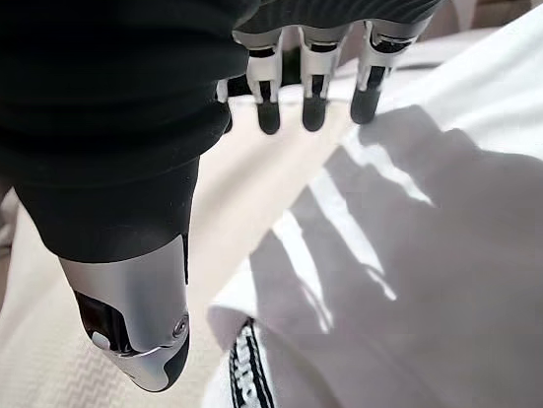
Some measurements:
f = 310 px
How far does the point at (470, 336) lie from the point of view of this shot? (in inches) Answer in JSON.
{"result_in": 3.9}
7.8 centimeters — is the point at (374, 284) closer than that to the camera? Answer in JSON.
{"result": false}
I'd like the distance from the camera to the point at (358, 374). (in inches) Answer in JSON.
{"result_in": 4.3}
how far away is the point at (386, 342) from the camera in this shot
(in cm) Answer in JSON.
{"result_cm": 11.0}
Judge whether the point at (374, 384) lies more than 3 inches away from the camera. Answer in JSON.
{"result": true}
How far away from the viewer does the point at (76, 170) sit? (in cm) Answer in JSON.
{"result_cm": 5.1}
